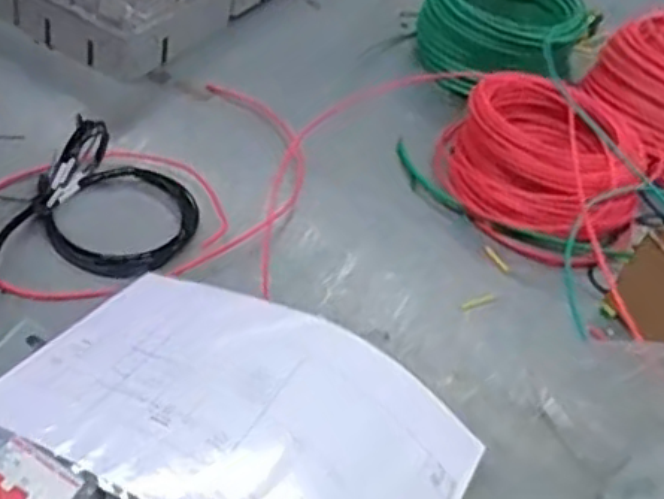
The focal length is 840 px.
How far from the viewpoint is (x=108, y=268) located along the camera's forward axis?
0.70 metres

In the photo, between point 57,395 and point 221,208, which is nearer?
point 57,395

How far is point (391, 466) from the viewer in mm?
567

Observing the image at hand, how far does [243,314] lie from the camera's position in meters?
0.62

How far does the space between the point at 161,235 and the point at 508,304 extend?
0.994 feet

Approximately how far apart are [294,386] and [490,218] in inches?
13.08

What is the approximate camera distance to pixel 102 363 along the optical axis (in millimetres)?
548

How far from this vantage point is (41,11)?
0.88 metres

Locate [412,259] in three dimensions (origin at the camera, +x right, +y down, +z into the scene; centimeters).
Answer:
(6.9, 0.7, 78.8)

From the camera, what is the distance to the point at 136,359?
554 millimetres

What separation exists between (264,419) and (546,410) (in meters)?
0.27

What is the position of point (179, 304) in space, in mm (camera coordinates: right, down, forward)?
(-113, 40, 619)

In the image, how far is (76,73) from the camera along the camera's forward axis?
2.910 feet

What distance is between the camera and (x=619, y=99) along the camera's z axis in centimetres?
98.6

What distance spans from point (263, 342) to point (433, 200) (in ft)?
1.06

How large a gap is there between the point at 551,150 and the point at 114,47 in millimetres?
454

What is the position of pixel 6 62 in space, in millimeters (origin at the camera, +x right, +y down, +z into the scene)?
(-363, -209, 888)

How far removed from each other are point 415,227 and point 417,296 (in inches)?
3.44

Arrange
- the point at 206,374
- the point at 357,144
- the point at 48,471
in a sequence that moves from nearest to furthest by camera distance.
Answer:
the point at 48,471, the point at 206,374, the point at 357,144

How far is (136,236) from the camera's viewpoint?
2.355ft

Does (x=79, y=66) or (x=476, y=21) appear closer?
(x=79, y=66)

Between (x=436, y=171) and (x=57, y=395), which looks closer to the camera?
(x=57, y=395)

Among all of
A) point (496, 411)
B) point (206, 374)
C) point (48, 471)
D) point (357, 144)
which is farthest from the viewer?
point (357, 144)
